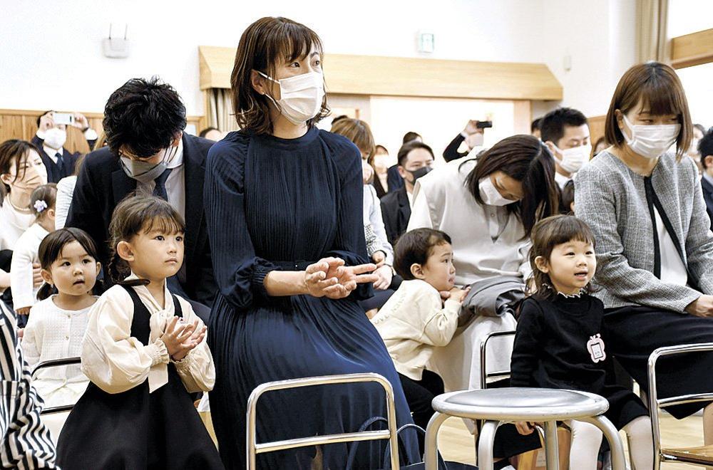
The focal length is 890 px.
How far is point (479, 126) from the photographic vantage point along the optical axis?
522 cm

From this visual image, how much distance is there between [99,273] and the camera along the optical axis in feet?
10.9

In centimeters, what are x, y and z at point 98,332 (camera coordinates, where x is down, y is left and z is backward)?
(26, 68, -233)

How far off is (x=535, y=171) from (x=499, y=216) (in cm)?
28

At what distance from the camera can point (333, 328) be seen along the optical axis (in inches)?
101

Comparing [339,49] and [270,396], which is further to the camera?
[339,49]

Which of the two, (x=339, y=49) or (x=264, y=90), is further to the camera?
(x=339, y=49)

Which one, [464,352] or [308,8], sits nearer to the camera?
[464,352]

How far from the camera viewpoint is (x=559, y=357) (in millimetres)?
2945

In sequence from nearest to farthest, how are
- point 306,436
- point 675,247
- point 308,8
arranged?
1. point 306,436
2. point 675,247
3. point 308,8

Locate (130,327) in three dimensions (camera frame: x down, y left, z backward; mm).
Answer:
(251, 616, -2412)

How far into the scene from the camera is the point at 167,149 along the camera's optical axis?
291cm

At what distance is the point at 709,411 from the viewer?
2.92 m

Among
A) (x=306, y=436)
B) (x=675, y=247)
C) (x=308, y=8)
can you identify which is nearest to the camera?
(x=306, y=436)

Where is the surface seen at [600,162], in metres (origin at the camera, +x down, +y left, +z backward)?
(-0.27, -0.90, -3.29)

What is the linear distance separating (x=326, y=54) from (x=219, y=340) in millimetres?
8575

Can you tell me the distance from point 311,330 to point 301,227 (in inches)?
11.8

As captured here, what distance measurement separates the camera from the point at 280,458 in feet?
7.79

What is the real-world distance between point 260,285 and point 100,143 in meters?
1.58

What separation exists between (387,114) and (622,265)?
10.1 m

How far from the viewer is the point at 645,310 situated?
10.3 feet

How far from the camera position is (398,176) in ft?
23.5

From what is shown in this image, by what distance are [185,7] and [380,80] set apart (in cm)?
255
